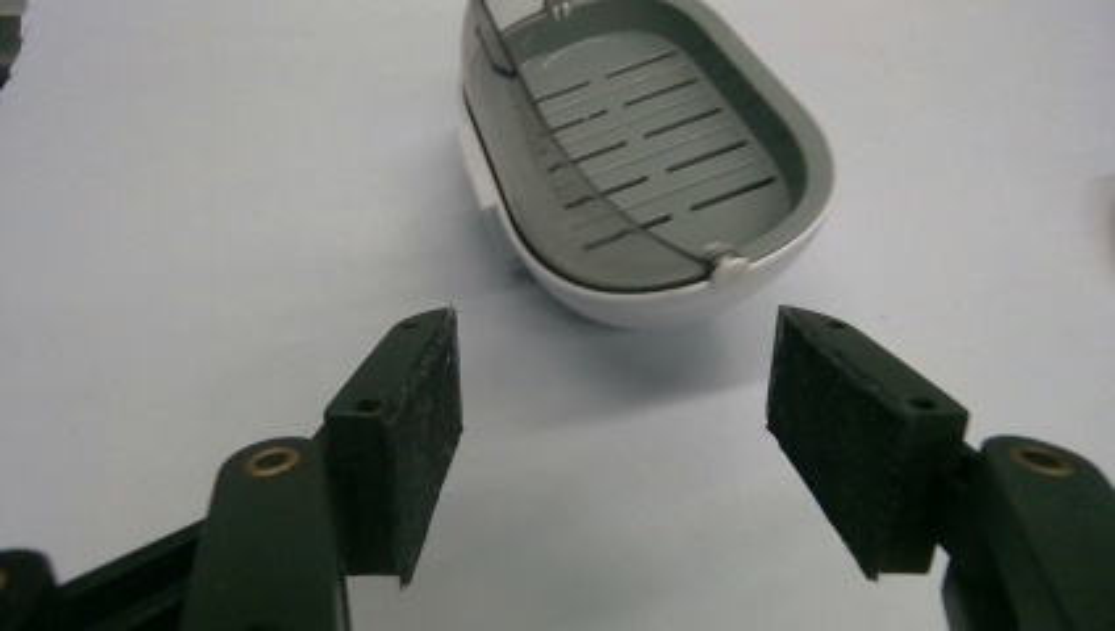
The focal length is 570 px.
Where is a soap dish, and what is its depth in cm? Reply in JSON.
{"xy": [650, 159], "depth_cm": 17.0}
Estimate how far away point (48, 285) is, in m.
0.16
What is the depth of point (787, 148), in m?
0.15
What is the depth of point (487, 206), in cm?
15.5
